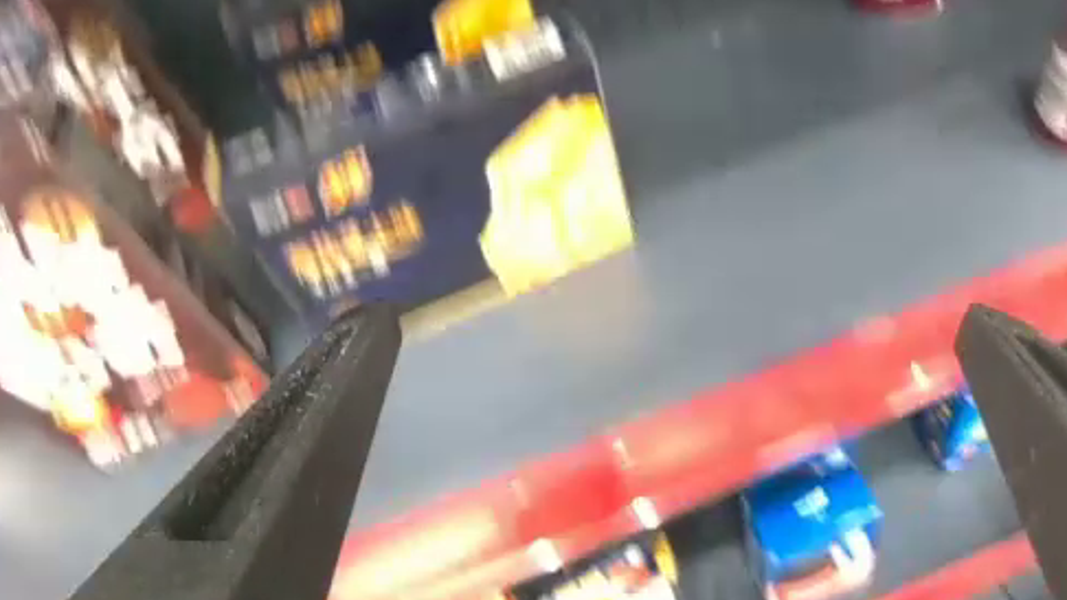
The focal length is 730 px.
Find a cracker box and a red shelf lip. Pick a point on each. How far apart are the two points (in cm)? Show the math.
Cracker box: pixel (53, 256), depth ≈ 25.4 cm
Red shelf lip: pixel (672, 458), depth ≈ 30.5 cm
Gap across the image ≈ 23.4 cm
Depth gap = 30.5 - 25.4 = 5.1 cm
Distance = √(gap across the image² + depth gap²) = √(23.4² + 5.1²) = 23.9 cm
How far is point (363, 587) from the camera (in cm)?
29.2
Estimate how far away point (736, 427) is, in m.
0.31
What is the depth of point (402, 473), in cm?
30.2
